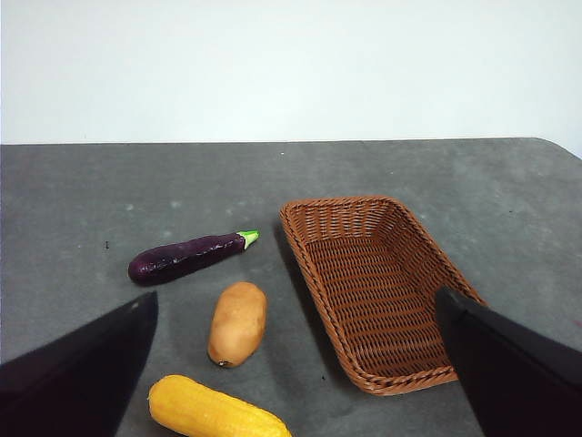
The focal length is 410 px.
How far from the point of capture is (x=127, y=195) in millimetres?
638

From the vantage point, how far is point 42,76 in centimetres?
64.9

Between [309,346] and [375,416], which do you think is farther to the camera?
[309,346]

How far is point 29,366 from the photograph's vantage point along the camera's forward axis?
0.085 m

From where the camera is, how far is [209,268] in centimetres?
54.3

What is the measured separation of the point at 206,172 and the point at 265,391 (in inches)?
16.60

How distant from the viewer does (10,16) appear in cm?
58.5

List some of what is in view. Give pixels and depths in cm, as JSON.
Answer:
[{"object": "yellow corn cob", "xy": [214, 412], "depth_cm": 35.2}, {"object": "orange-brown potato", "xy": [239, 323], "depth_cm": 41.3}, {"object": "purple eggplant", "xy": [186, 255], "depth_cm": 51.0}]

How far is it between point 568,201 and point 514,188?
111mm

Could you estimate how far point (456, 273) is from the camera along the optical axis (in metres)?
0.519

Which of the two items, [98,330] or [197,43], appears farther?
[197,43]

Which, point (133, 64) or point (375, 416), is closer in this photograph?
point (375, 416)

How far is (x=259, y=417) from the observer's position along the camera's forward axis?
1.173 ft

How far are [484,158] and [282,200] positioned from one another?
53.4 cm

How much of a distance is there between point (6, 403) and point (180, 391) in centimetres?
31.7

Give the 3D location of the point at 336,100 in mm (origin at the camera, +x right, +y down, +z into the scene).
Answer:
(78, -243, 847)

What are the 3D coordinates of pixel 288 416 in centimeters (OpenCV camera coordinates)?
(-0.9, 19.1, 40.2)

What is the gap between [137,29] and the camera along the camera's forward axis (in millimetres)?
649
